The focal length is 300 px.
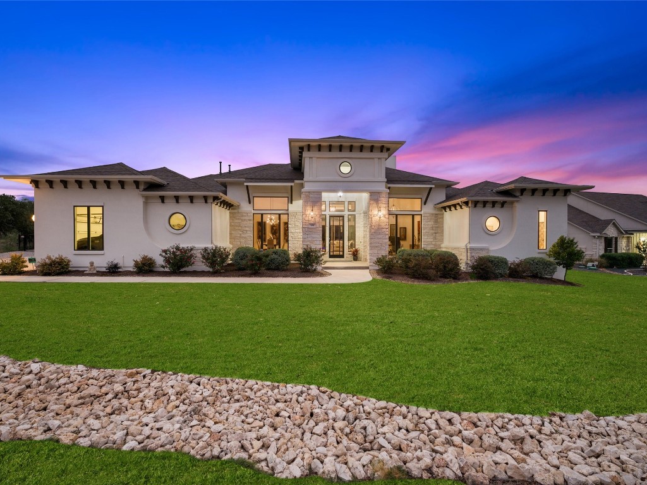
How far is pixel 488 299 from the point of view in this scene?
30.3 feet

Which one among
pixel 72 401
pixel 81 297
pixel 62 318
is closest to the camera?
pixel 72 401

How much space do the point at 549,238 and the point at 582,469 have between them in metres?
16.6

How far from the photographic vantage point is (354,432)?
2.99m

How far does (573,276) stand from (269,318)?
55.7 feet

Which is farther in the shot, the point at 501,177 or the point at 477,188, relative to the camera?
the point at 501,177

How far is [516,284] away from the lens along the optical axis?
1223 cm

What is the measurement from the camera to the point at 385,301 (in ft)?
28.5

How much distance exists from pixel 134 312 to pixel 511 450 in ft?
25.0

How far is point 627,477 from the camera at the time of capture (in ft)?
8.16

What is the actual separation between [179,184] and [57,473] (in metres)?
14.8

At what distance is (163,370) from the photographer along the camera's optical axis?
13.6ft

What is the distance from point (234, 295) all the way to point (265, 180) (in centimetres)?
939

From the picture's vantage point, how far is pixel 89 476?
2.30 metres

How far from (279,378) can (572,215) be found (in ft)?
99.5

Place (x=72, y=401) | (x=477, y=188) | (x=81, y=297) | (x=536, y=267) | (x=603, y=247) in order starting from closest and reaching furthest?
(x=72, y=401)
(x=81, y=297)
(x=536, y=267)
(x=477, y=188)
(x=603, y=247)

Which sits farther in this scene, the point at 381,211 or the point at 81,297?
the point at 381,211

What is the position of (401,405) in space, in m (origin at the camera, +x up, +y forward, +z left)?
(-1.81, 3.36, -0.85)

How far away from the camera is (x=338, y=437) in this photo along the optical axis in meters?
2.91

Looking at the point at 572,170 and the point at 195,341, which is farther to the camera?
the point at 572,170

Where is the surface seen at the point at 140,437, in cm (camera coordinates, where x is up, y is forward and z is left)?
(-186, 280, 175)

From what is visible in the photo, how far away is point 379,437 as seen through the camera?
2.88m

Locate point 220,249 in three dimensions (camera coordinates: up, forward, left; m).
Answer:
(-0.32, 14.18, 4.94)
